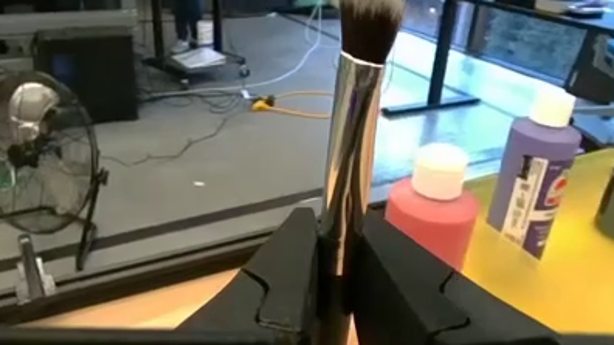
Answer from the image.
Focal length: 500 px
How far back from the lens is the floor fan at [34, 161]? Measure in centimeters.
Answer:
164 centimeters
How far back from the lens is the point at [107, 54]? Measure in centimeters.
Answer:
252 centimeters
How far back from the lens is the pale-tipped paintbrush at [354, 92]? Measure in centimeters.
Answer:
8 centimeters
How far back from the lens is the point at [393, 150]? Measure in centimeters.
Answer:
266 centimeters
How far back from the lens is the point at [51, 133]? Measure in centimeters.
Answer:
167 centimeters
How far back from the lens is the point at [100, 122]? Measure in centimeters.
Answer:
266 centimeters
